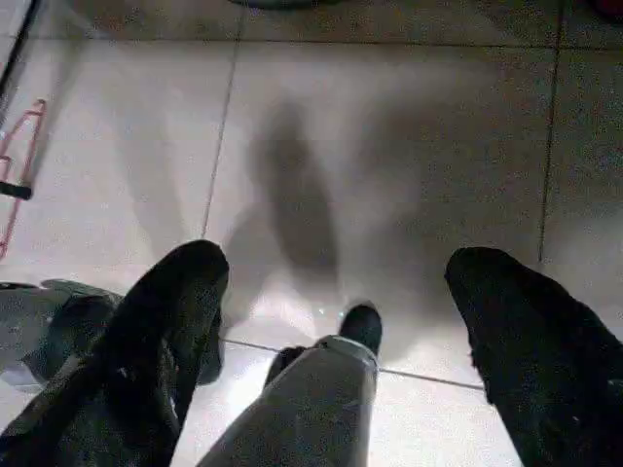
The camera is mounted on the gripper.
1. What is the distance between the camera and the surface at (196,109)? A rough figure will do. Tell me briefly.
From the viewpoint of this photo, the surface at (196,109) is 71 centimeters away.
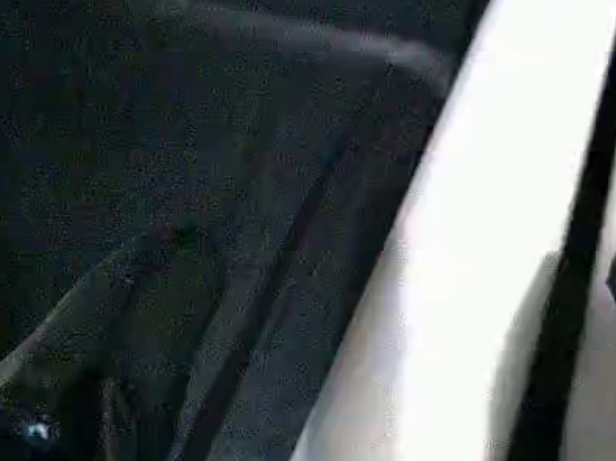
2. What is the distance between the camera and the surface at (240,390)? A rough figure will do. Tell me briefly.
From the viewpoint of this photo, the surface at (240,390) is 16 centimeters away.
